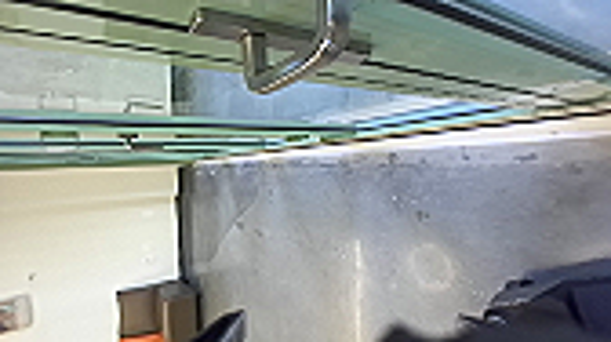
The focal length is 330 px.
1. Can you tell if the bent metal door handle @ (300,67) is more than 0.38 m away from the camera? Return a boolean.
False
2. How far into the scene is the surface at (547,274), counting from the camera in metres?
Around 1.021 m
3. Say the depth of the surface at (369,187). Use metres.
Around 1.666 m
